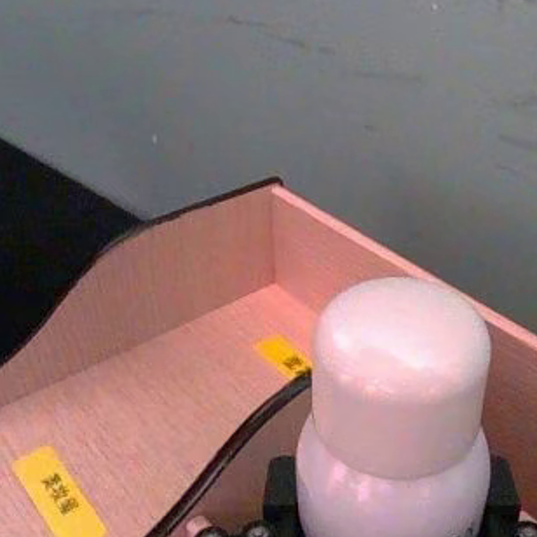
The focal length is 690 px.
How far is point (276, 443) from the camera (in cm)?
21.8
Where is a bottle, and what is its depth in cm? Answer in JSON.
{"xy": [393, 448], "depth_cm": 12.2}
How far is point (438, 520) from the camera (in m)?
0.13
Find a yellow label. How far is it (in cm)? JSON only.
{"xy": [53, 490], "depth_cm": 23.8}
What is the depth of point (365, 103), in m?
0.35
